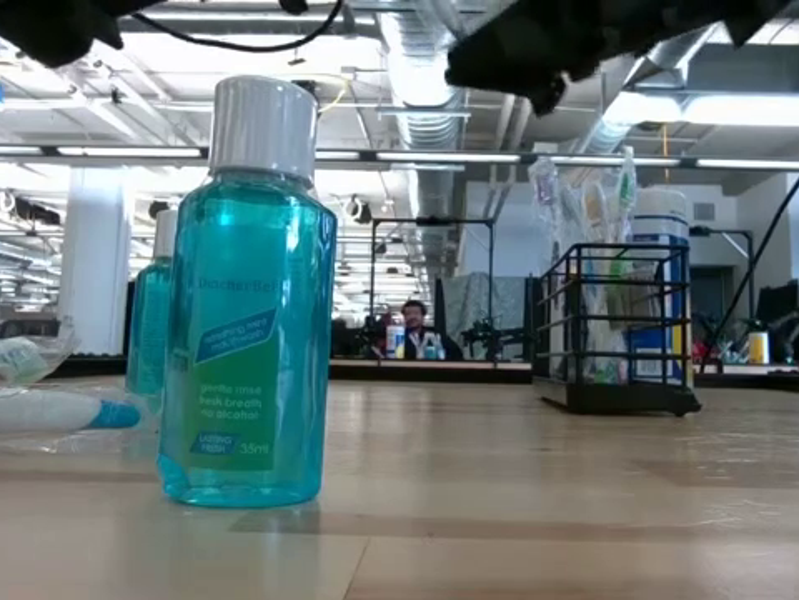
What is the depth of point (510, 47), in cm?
33.6
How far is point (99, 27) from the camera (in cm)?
35.2
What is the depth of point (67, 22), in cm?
37.0
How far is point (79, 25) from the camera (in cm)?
35.9
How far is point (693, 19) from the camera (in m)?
0.356
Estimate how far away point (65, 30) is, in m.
0.372
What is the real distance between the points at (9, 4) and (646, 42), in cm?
40.8
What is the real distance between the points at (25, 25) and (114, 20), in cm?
5.2
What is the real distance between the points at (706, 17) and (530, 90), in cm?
12.2
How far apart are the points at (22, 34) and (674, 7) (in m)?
0.424
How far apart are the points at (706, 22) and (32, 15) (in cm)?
44.3
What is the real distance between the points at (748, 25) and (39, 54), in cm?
48.8
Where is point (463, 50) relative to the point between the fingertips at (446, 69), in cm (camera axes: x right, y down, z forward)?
1.0, -0.4, -1.7
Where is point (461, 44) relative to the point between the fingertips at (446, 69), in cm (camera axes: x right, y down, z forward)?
0.9, -0.9, -1.7
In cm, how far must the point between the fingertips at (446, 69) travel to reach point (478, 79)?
2.5
